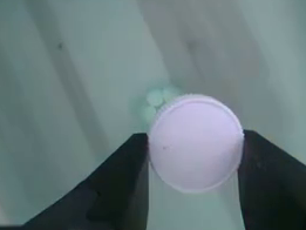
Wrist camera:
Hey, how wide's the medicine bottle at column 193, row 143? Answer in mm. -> About 25 millimetres
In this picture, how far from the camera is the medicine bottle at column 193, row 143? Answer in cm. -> About 9.8 centimetres
